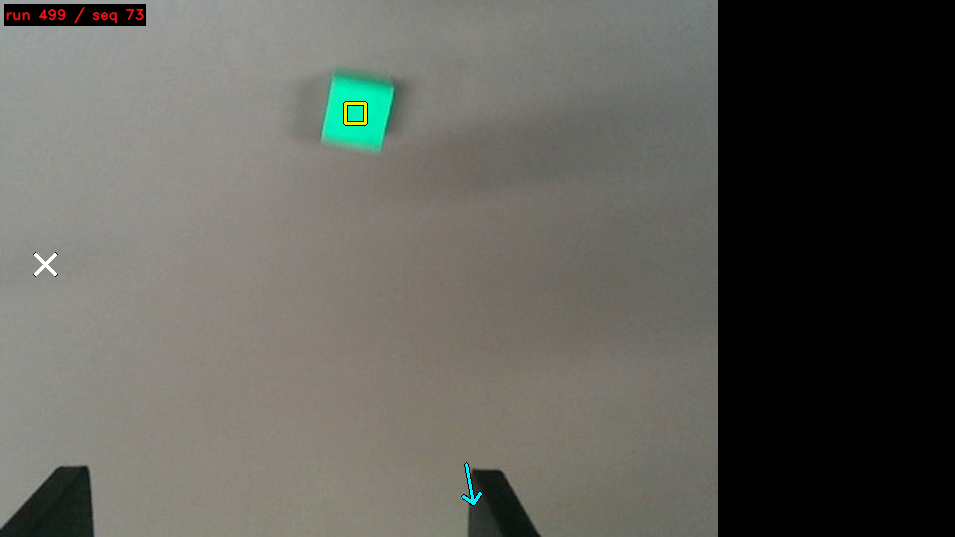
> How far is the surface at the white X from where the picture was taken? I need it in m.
0.439 m.
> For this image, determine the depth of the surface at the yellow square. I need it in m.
0.376 m.
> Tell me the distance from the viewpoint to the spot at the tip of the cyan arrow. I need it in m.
0.148 m.
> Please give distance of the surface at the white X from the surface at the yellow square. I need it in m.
0.244 m.
